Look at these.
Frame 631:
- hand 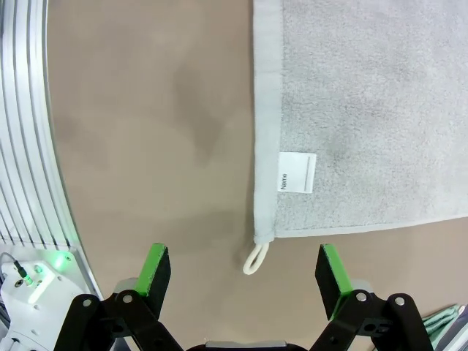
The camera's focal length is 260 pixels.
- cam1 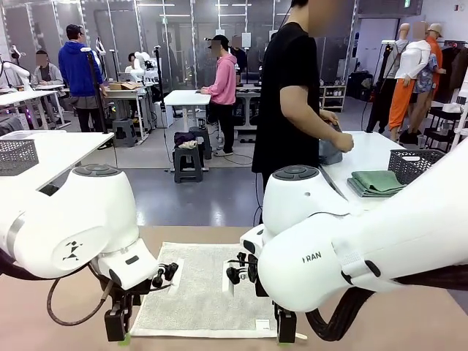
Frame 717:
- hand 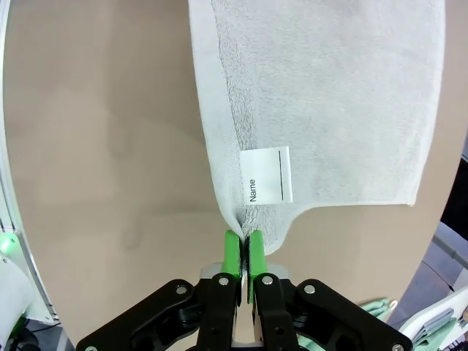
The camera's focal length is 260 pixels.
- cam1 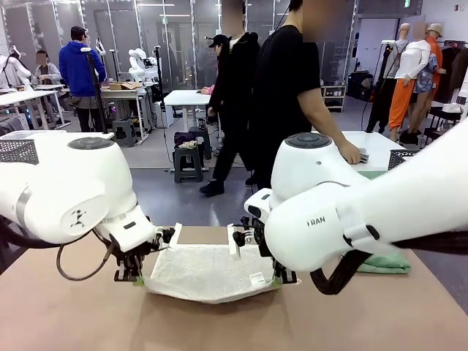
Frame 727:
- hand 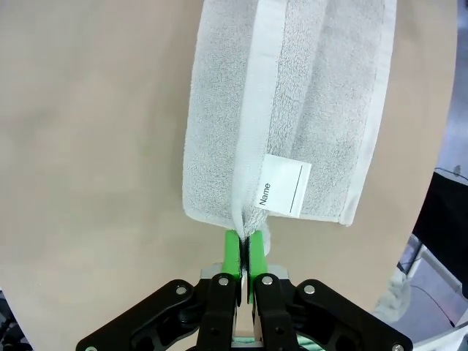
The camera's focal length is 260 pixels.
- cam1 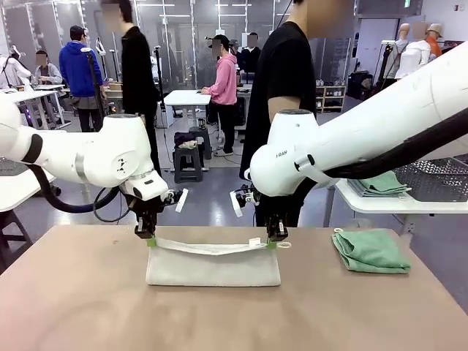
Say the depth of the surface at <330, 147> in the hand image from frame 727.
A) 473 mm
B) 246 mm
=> B
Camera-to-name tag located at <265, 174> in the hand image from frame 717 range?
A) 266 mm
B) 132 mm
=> B
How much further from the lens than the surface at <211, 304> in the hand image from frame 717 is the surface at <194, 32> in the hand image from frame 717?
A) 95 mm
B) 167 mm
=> A
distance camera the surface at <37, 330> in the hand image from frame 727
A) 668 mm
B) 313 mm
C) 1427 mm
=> B
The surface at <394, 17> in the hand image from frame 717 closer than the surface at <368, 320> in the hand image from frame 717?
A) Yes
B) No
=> B
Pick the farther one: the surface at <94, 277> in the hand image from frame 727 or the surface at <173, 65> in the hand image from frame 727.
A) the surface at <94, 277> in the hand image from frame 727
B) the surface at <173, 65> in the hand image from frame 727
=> A
